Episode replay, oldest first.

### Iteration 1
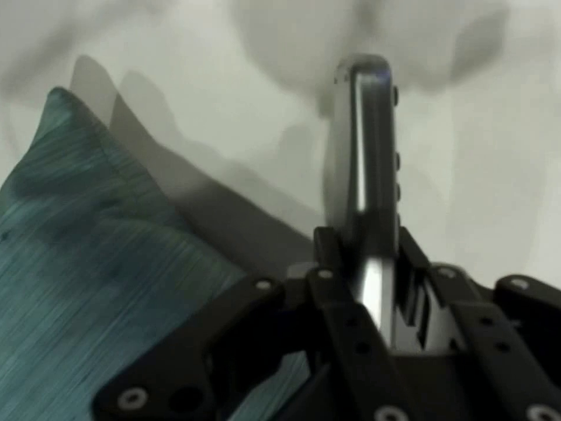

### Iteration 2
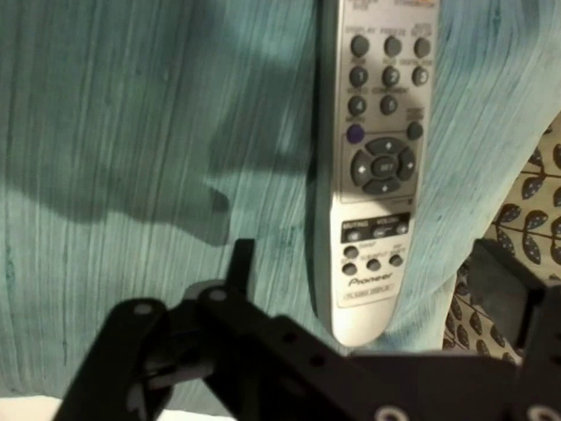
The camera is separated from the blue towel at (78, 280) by 0.174m.
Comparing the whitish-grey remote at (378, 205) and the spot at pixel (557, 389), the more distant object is the whitish-grey remote at (378, 205).
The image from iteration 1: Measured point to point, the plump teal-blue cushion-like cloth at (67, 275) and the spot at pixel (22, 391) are 0.058m apart.
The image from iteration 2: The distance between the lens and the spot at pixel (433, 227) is 0.220m.
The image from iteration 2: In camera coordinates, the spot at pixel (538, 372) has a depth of 0.079m.
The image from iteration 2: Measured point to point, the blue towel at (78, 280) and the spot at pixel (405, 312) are 0.166m apart.
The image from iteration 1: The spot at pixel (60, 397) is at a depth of 0.199m.
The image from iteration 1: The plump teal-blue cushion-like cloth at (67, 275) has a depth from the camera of 0.202m.
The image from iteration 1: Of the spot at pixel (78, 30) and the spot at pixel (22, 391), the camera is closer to the spot at pixel (22, 391).
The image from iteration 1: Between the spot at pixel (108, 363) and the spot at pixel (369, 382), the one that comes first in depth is the spot at pixel (369, 382).
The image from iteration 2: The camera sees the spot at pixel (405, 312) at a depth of 0.237m.
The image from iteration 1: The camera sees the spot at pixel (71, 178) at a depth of 0.221m.
